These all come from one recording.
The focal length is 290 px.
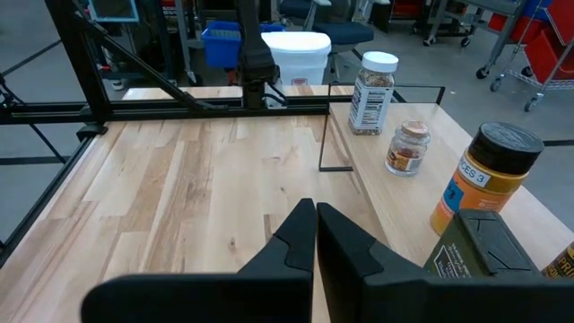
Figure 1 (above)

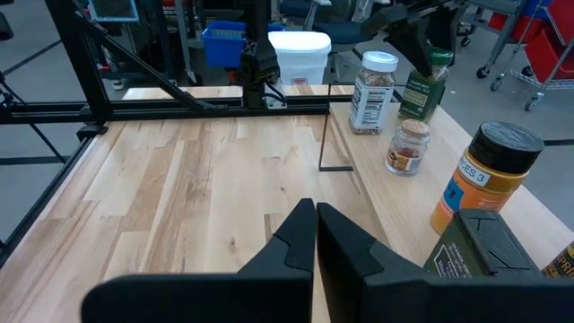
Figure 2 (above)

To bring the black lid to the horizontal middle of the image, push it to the left.
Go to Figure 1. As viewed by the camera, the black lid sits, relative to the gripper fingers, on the right.
